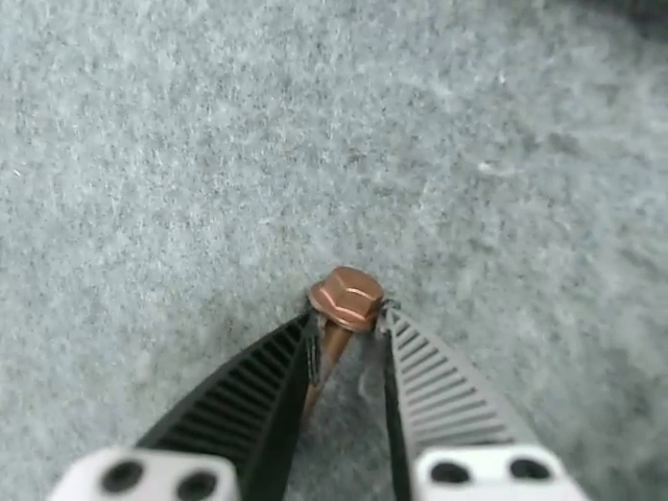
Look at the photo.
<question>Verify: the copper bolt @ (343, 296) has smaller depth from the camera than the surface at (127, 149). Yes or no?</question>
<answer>Yes.</answer>
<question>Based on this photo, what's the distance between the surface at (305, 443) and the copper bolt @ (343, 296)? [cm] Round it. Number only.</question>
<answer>5</answer>
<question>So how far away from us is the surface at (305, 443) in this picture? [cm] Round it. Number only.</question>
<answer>14</answer>
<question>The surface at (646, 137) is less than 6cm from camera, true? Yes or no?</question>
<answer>No.</answer>
